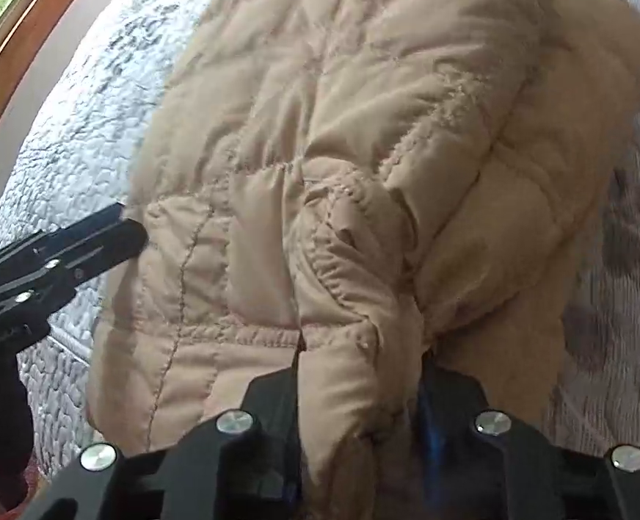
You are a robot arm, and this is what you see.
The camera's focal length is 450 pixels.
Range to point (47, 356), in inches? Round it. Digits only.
16

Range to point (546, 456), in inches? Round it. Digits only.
3

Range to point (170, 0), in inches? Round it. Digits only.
22

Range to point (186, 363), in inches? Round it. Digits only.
7

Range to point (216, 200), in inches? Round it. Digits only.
7

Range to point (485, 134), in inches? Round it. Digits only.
5

